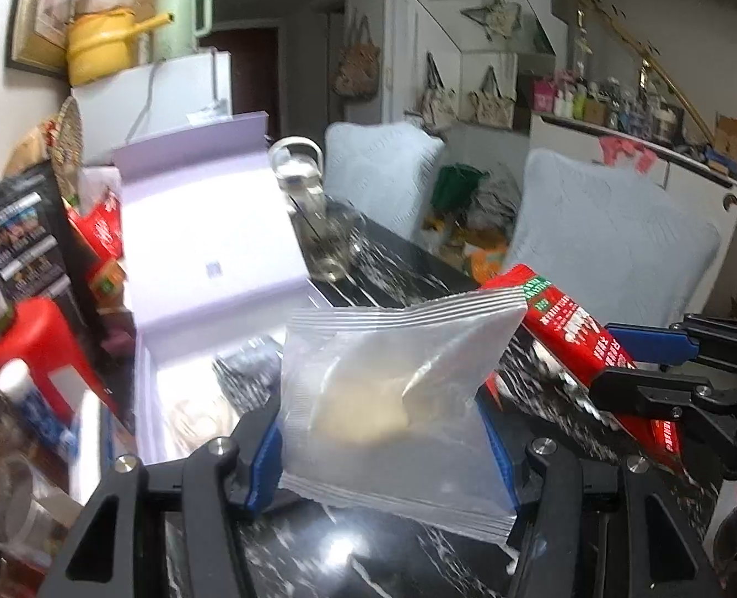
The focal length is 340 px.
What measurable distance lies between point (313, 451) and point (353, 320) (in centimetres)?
4.5

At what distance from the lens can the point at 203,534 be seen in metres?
0.049

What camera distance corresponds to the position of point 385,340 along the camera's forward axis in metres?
0.106

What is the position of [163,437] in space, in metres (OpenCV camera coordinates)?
(-0.188, 0.127, 0.250)

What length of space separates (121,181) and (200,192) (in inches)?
5.00

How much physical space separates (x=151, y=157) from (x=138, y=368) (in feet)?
0.914

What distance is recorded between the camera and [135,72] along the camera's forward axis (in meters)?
0.615

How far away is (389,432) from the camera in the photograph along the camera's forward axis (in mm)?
91

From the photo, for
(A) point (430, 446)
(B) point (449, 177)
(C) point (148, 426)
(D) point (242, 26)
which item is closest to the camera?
(A) point (430, 446)

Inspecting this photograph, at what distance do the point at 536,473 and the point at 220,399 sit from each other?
30.7 centimetres

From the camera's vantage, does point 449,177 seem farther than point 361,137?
Yes

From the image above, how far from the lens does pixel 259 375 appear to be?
308 millimetres

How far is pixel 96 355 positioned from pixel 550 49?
88.23 inches

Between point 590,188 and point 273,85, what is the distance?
12.089ft

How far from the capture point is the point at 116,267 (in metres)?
0.322

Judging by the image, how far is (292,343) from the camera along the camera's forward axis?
0.107 metres

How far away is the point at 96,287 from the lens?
0.307m

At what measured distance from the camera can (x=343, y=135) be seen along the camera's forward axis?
2.800ft

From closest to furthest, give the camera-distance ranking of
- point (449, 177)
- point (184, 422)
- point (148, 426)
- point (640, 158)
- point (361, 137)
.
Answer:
point (148, 426)
point (184, 422)
point (361, 137)
point (640, 158)
point (449, 177)

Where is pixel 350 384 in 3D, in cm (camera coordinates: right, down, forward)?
(-0.5, 2.5, 9.7)

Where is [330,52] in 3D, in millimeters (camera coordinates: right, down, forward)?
(-362, -2221, 2454)

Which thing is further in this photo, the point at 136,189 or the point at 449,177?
the point at 449,177

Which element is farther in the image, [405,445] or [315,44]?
[315,44]
